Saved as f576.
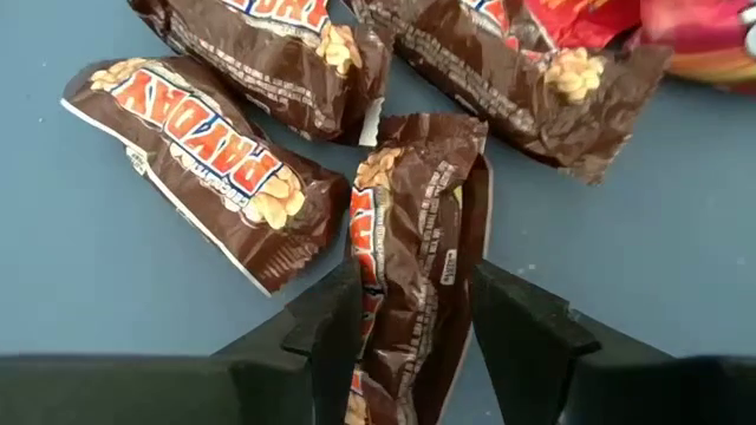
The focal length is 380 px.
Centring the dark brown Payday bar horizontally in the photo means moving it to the right.
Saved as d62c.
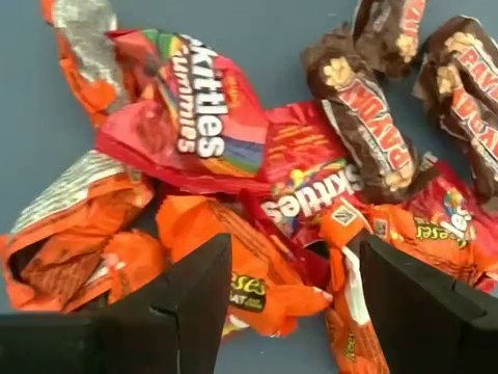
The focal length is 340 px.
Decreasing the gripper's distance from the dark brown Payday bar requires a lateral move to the right.
